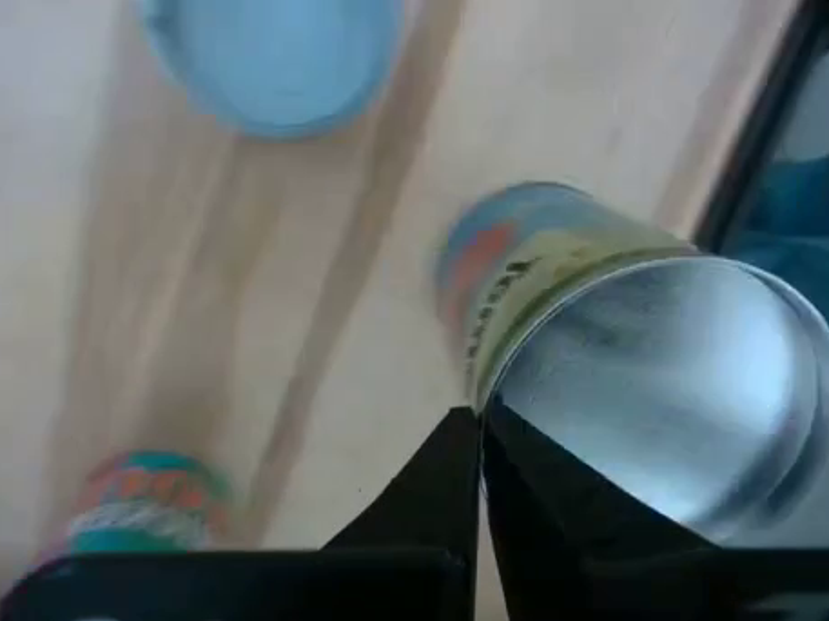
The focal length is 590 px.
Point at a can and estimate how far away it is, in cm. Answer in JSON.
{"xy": [650, 349], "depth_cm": 12.7}
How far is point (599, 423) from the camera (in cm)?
12.9
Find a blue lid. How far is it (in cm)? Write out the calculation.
Location: (280, 60)
Endpoints: (169, 68), (389, 68)
Size in the image = 389 - 169 = 220 px
Actual size ≈ 5.7 cm
Distance = focal length · actual size / size in the image = 590 · 5.7 / 220 = 15.3 cm
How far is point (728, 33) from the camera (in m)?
0.232
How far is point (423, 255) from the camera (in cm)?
23.0
